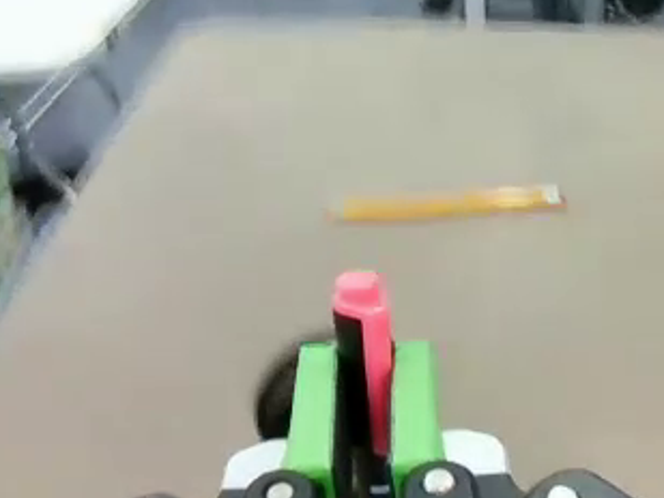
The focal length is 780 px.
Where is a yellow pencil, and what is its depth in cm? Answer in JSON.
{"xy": [544, 196], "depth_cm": 59.1}
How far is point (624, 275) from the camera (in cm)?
52.6
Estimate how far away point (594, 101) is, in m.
0.693
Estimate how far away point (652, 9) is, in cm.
232.2
